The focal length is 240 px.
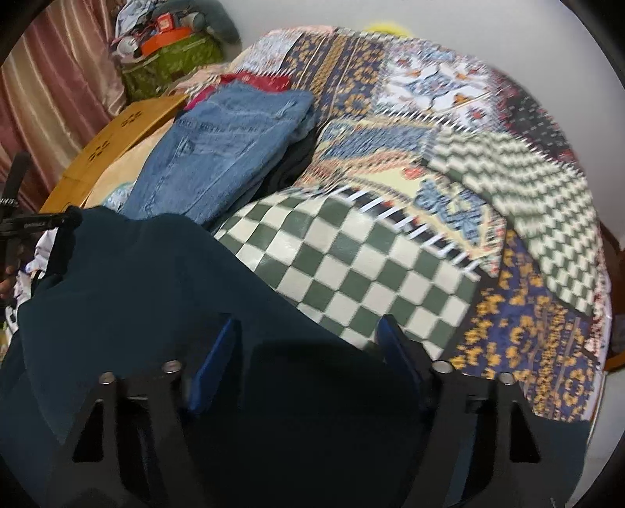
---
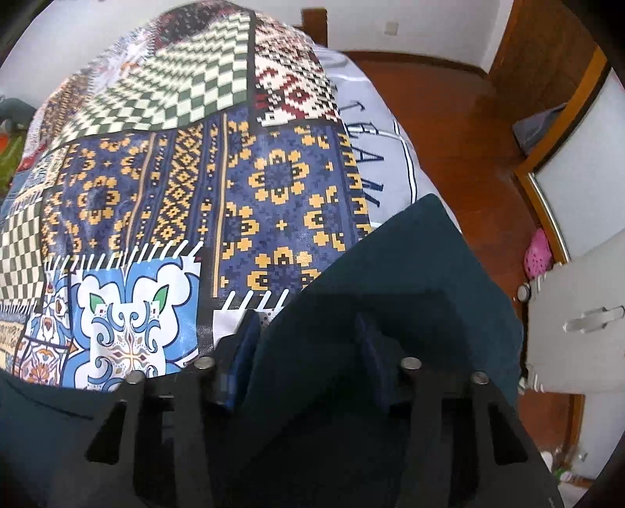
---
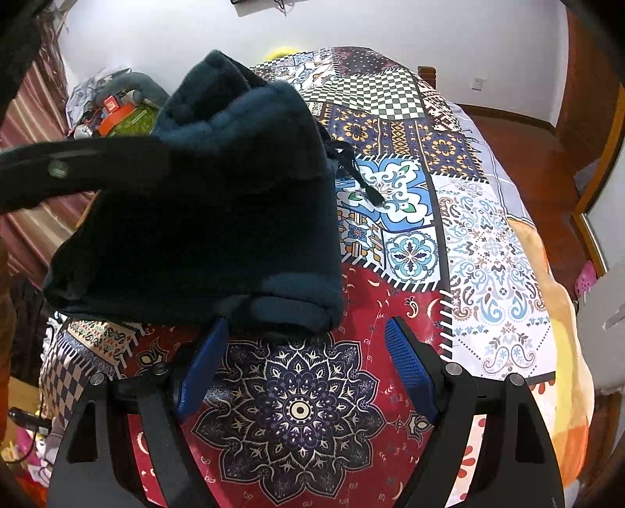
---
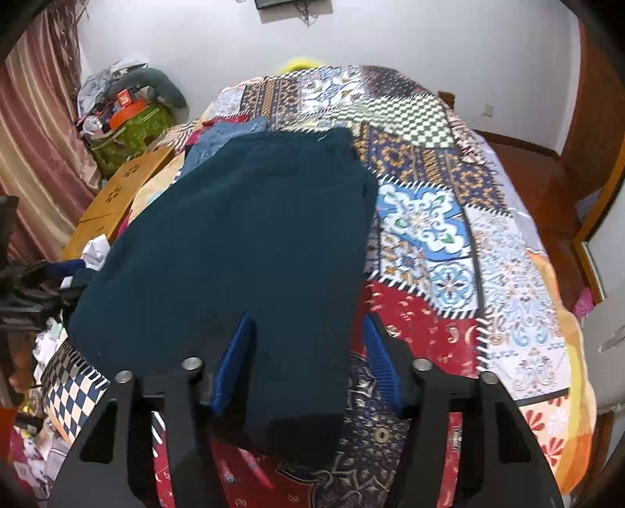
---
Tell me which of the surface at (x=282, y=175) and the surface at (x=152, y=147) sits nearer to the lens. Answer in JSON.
{"result": "surface at (x=282, y=175)"}

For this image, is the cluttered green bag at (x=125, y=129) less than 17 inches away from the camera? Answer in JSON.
{"result": false}

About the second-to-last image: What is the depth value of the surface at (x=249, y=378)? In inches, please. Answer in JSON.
{"result_in": 5.0}

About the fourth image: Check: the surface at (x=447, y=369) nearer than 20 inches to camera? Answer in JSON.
{"result": true}

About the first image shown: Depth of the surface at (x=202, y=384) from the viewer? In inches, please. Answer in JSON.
{"result_in": 2.5}

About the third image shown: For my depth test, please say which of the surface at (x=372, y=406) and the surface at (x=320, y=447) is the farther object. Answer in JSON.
{"result": "surface at (x=372, y=406)"}

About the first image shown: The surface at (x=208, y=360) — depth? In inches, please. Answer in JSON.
{"result_in": 2.8}

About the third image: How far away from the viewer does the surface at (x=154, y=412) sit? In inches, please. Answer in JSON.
{"result_in": 1.9}

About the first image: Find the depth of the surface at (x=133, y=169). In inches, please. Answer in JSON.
{"result_in": 12.3}

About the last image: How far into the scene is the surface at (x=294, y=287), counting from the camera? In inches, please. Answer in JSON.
{"result_in": 6.1}

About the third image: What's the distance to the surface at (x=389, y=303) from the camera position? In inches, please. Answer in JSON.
{"result_in": 7.9}

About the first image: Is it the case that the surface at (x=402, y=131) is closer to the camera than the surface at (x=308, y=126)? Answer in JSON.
{"result": true}

